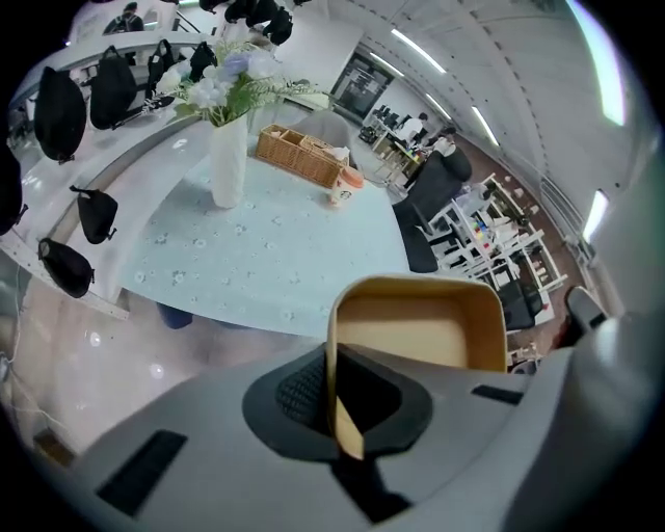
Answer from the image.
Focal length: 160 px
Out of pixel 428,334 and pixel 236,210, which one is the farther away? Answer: Pixel 236,210
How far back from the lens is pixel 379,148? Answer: 3.779 m
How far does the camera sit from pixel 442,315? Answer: 0.146 m
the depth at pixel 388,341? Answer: 0.134 m
